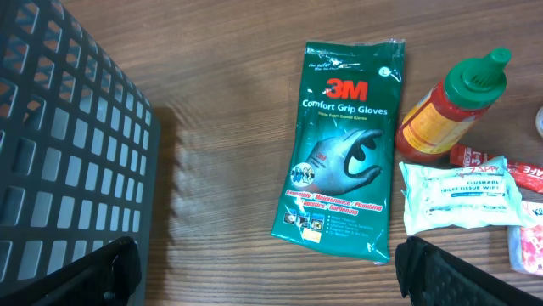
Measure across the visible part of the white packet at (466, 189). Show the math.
Physical size ≈ 6.7 cm
Opposite edges: (465, 167), (469, 228)
Apparent size = sqrt((469 - 465)^2 + (228 - 167)^2) = 61 px
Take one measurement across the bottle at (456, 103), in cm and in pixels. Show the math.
Physical size ≈ 4.7 cm
Opposite edges: (437, 85), (475, 121)
Apparent size = sqrt((475 - 437)^2 + (121 - 85)^2) = 52 px
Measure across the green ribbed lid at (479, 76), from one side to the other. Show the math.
Physical size ≈ 4.0 cm
Opposite edges: (472, 58), (490, 105)
Apparent size = sqrt((490 - 472)^2 + (105 - 58)^2) = 50 px
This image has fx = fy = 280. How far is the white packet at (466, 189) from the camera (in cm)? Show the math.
Depth = focal length * physical size / apparent size = 280 * 6.7 / 61 = 30.8 cm
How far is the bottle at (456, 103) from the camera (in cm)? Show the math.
Depth = focal length * physical size / apparent size = 280 * 4.7 / 52 = 25.3 cm
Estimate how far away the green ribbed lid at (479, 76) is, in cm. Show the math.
Depth = focal length * physical size / apparent size = 280 * 4.0 / 50 = 22.4 cm
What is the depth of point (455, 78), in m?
0.221
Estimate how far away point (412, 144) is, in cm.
30.7
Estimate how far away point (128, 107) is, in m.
0.340
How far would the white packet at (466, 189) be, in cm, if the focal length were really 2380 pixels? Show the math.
Depth = focal length * physical size / apparent size = 2380 * 6.7 / 61 = 261.4 cm
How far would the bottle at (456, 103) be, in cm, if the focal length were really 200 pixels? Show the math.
Depth = focal length * physical size / apparent size = 200 * 4.7 / 52 = 18.1 cm
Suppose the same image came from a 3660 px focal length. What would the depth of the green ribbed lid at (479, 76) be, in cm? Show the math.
Depth = focal length * physical size / apparent size = 3660 * 4.0 / 50 = 292.8 cm
